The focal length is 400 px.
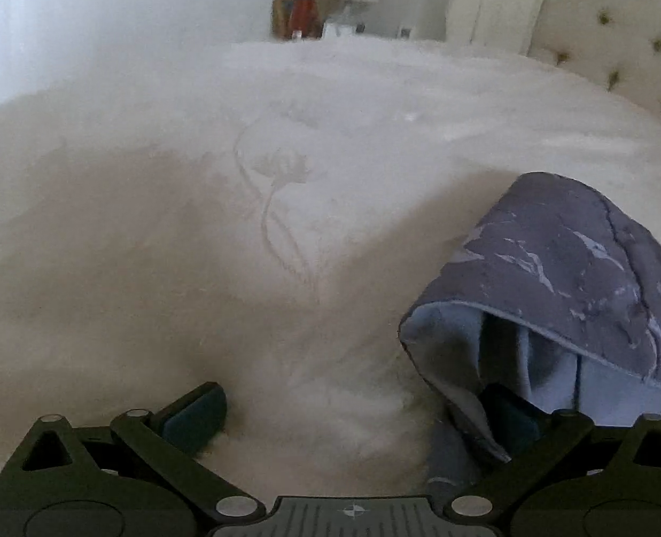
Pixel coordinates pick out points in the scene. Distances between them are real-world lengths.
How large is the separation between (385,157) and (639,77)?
947mm

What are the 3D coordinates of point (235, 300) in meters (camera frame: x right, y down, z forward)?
(-0.033, 0.011, 0.133)

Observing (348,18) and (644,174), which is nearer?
(644,174)

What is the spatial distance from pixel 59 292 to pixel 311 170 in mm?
140

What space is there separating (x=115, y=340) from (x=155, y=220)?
0.204 feet

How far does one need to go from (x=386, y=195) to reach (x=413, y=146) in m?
0.08

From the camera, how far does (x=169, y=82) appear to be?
0.988 ft

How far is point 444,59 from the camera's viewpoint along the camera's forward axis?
0.60m

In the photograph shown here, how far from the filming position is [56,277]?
0.409ft

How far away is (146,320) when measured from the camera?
12.1 cm

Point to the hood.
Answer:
(571, 283)

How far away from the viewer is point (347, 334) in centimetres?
13.0

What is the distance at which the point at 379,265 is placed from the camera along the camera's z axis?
16.0 cm

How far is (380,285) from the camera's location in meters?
0.15

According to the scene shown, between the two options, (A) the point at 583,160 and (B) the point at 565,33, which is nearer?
(A) the point at 583,160

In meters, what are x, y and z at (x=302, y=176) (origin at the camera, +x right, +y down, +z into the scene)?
(-0.015, -0.049, 0.204)

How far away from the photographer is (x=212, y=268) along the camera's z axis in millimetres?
143

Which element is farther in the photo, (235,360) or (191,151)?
(191,151)
